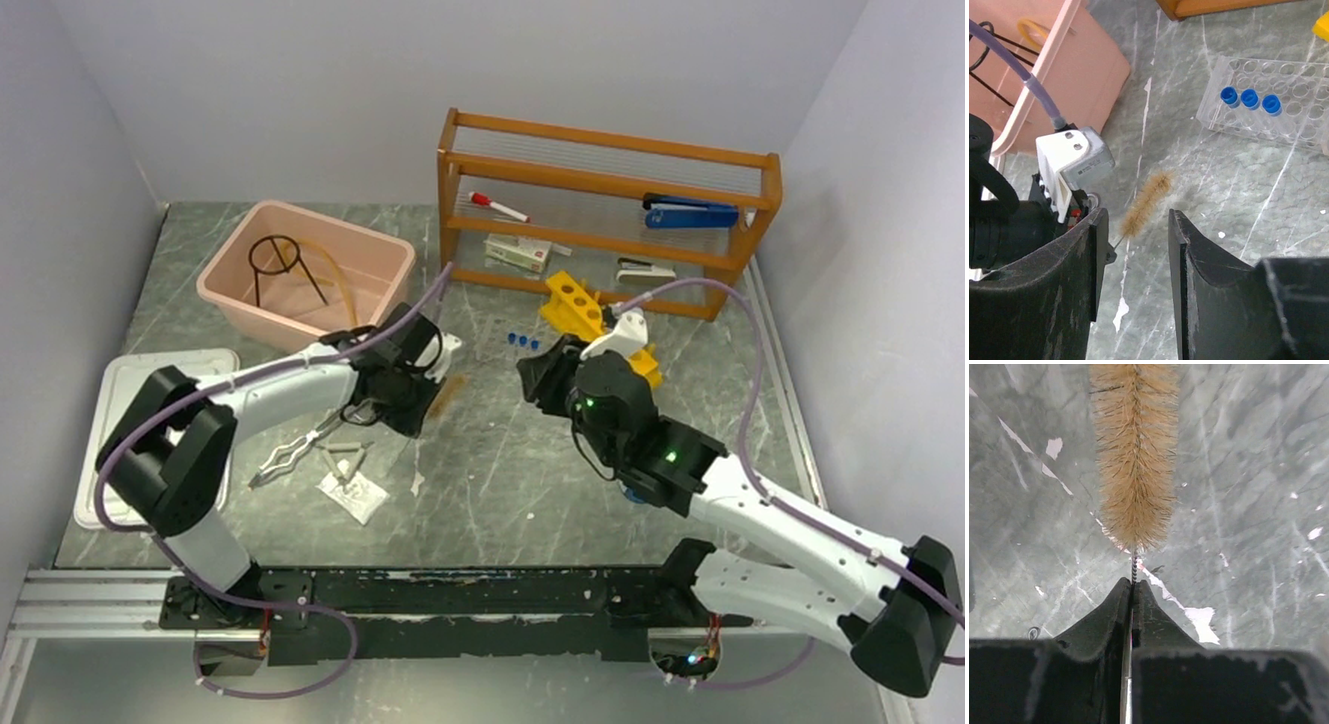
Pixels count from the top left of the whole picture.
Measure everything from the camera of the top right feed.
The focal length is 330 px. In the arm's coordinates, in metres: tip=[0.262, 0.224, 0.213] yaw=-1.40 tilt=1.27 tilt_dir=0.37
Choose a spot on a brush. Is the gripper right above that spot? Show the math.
Brush: at (1148, 203)
Going straight down, the gripper lands at: (1259, 259)
Gap right in the image ≈ -0.125 m
Gap up in the image ≈ 0.071 m
Image right, in the arm's axes = (cos(yaw), sin(yaw)) = (cos(-1.40), sin(-1.40)) = (0.170, -0.985)
Image up, in the arm's axes = (-sin(yaw), cos(yaw)) = (0.985, 0.170)
Move = gap right × image right + gap up × image up = -0.125 × (0.170, -0.985) + 0.071 × (0.985, 0.170) = (0.049, 0.135) m
New position = tip + move = (0.262, 0.224) + (0.049, 0.135) = (0.311, 0.359) m
Length of the move = √(0.049² + 0.135²) = 0.144 m
Lined up (within 0.02 m)? 0.144 ≥ 0.02, so no
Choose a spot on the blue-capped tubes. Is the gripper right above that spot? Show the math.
Blue-capped tubes: at (1249, 98)
Going straight down, the gripper lands at: (1259, 259)
Gap right in the image ≈ 0.028 m, ignoring height (the point only appears left of the landing spot because of the viewpoint)
Gap up in the image ≈ 0.121 m
Image right, in the arm's axes = (cos(yaw), sin(yaw)) = (cos(-1.40), sin(-1.40)) = (0.170, -0.985)
Image up, in the arm's axes = (-sin(yaw), cos(yaw)) = (0.985, 0.170)
Move = gap right × image right + gap up × image up = 0.028 × (0.170, -0.985) + 0.121 × (0.985, 0.170) = (0.124, -0.007) m
New position = tip + move = (0.262, 0.224) + (0.124, -0.007) = (0.386, 0.217) m
Length of the move = √(0.124² + (-0.007)²) = 0.124 m
Lined up (within 0.02 m)? 0.124 ≥ 0.02, so no
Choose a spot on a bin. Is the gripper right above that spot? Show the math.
Bin: at (1073, 60)
Going straight down, the gripper lands at: (1259, 259)
Gap right in the image ≈ -0.152 m
Gap up in the image ≈ 0.215 m
Image right, in the arm's axes = (cos(yaw), sin(yaw)) = (cos(-1.40), sin(-1.40)) = (0.170, -0.985)
Image up, in the arm's axes = (-sin(yaw), cos(yaw)) = (0.985, 0.170)
Move = gap right × image right + gap up × image up = -0.152 × (0.170, -0.985) + 0.215 × (0.985, 0.170) = (0.186, 0.186) m
New position = tip + move = (0.262, 0.224) + (0.186, 0.186) = (0.448, 0.410) m
Length of the move = √(0.186² + 0.186²) = 0.263 m
Lined up (within 0.02 m)? 0.263 ≥ 0.02, so no
